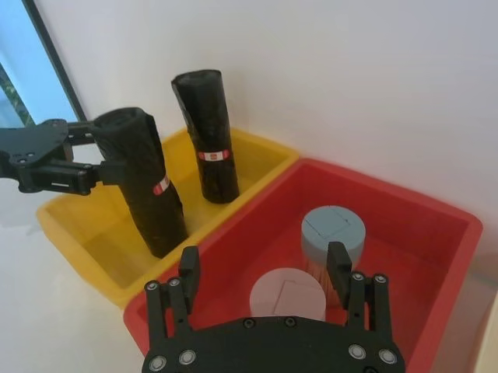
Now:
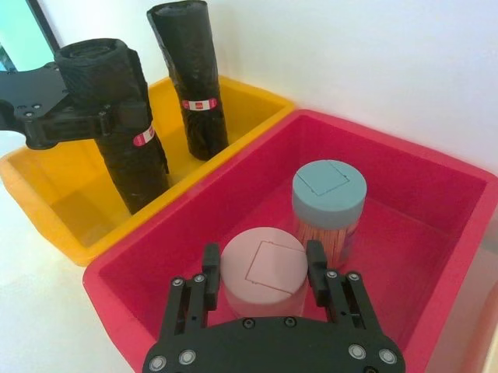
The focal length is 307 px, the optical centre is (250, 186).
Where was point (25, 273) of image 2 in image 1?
[56, 314]
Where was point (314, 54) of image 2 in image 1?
[314, 112]
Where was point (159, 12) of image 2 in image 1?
[181, 82]
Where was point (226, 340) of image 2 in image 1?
on the gripper
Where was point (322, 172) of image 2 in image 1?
[326, 218]
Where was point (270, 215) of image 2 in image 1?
[280, 254]
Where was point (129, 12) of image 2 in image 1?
[147, 72]
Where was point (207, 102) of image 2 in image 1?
[220, 154]
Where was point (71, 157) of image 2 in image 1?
[98, 204]
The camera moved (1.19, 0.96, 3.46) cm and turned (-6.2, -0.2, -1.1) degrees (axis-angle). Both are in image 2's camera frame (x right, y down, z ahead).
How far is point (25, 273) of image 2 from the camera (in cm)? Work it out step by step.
In image 1: (56, 314)
Lens distortion: small
With the camera's turn undone = (56, 314) rotated by (6.2, 0.2, 1.1) degrees = (63, 273)
Disparity in x = 63 - 25 = 38 px
Pixels from centre = 63 - 250 = -187 px
Depth = (focal length · move right - pixels from centre · move ahead) / disparity = (307 · 1.19 - (-187) · 3.46) / 38 = (365.33 - (-647.02)) / 38 = 1012.35 / 38 = 26.6 cm
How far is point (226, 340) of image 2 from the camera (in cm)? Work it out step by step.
In image 1: it moves with the camera, so can't triangulate
Estimated depth ≈ 9.7 cm
